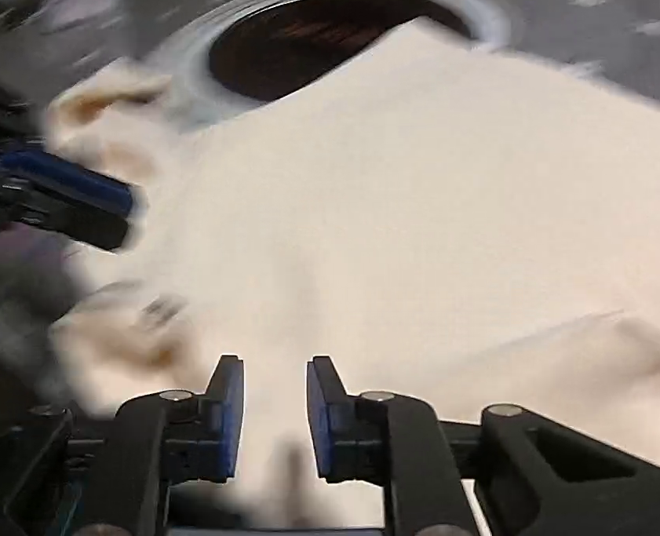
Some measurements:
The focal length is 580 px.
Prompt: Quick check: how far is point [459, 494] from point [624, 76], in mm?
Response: 365

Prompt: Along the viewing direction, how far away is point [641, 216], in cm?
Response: 26.1

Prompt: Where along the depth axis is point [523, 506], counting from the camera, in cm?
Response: 6.8

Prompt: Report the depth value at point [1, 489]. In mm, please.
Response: 63

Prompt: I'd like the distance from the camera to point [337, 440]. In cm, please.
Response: 9.5

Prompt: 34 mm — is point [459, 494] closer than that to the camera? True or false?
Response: false

